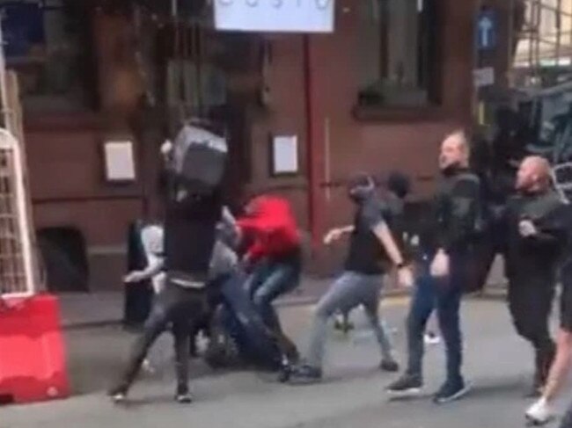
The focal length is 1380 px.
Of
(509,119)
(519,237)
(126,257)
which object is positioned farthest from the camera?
(509,119)

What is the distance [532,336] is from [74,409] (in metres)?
3.07

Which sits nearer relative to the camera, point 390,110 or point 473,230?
point 473,230

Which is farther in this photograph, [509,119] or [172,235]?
[509,119]

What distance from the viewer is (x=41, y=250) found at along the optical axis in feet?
45.4

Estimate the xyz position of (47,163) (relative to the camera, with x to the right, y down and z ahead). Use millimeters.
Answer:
(-2381, -500, 13781)

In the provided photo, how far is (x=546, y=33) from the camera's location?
19.5m

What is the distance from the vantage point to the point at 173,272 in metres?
9.15

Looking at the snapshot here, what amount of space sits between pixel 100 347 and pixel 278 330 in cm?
187

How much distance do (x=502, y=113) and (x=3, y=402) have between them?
8542mm

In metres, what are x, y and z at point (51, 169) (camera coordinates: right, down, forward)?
(-2.34, -0.45, 13.80)

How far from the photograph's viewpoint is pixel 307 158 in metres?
14.8

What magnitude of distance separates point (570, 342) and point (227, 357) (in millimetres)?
3215

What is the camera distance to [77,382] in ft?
32.9

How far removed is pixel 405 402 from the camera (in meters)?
9.23

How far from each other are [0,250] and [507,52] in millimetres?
8528

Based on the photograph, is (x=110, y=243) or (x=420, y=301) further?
(x=110, y=243)

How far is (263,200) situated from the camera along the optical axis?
10.0 metres

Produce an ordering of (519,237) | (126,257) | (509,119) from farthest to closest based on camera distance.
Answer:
1. (509,119)
2. (126,257)
3. (519,237)

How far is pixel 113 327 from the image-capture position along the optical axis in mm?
12336

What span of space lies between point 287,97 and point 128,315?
3660 mm

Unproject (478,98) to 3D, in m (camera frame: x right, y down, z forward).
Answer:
(2.20, -1.32, 15.83)

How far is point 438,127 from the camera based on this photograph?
51.2 ft
